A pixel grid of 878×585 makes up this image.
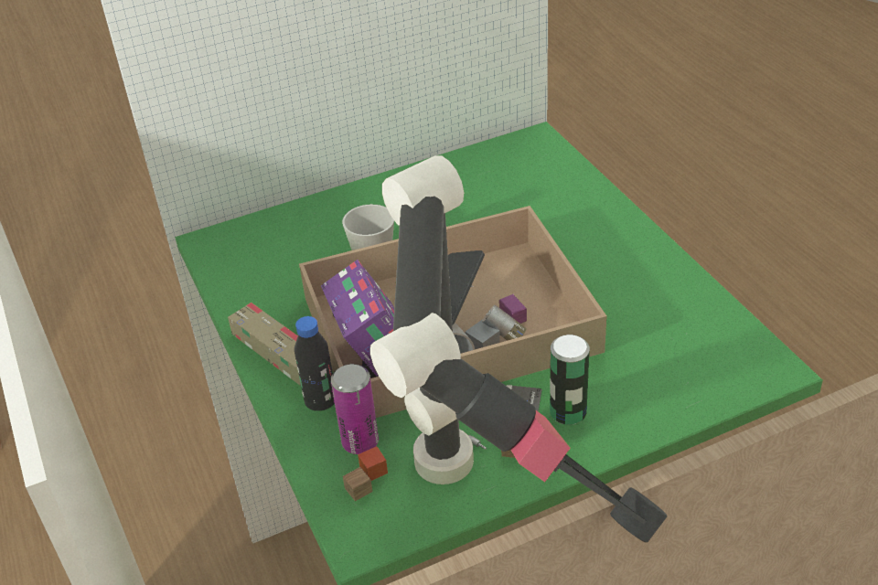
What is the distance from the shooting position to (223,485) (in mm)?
2709

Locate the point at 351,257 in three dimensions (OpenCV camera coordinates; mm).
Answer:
(-142, -57, 1782)

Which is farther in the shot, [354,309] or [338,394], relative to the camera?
[354,309]

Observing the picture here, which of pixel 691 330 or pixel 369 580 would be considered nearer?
pixel 369 580

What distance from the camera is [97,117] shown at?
4.089 meters

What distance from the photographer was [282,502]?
2532 mm

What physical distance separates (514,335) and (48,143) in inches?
111.23

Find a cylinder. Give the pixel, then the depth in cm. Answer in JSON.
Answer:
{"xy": [643, 511], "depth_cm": 112.4}

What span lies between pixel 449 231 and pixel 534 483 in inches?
19.64

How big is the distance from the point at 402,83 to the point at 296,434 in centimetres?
73.6

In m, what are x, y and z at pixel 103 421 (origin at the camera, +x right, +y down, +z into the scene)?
(-0.886, 0.342, 2.899)

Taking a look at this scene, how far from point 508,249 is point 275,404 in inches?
19.59

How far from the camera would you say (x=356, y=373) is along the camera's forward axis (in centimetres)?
148.3

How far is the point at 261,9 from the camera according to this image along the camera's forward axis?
5.907 feet

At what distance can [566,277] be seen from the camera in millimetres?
1740

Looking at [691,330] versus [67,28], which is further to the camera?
[67,28]

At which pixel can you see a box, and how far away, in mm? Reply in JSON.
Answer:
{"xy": [359, 309], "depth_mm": 1571}

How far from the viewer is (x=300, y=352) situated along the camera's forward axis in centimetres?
154.9

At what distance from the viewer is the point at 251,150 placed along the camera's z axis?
6.394ft
